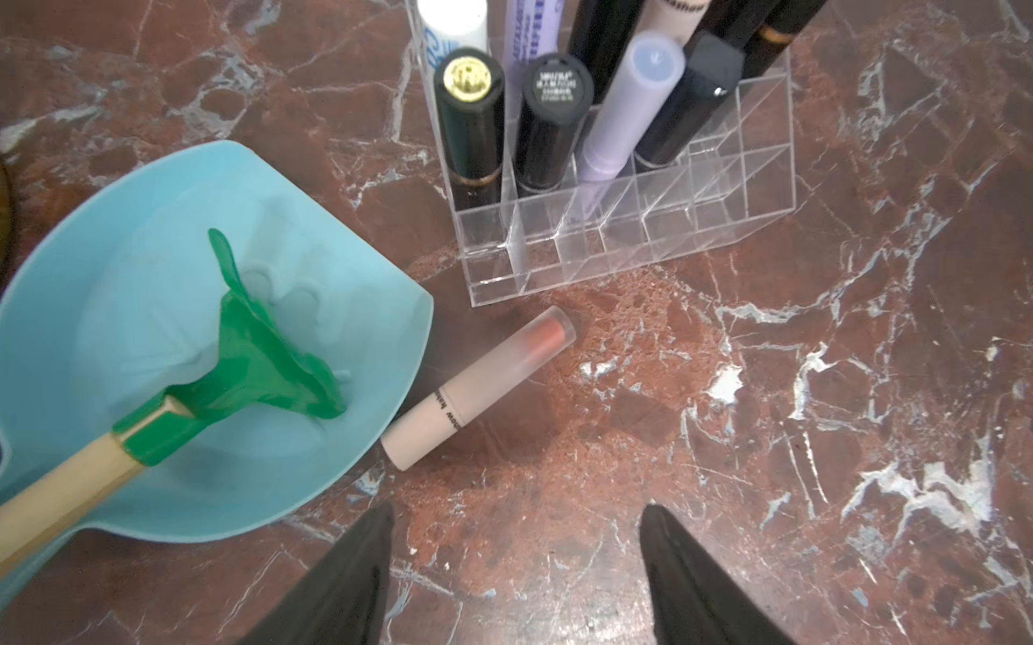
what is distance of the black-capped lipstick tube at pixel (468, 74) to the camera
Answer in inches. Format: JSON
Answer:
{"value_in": 3.7}
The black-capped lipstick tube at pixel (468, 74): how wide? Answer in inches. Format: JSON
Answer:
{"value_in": 0.7}
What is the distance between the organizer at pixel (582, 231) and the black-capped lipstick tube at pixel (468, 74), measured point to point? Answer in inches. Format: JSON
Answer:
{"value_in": 3.9}
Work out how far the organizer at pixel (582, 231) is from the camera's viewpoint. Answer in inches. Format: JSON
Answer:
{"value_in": 7.0}
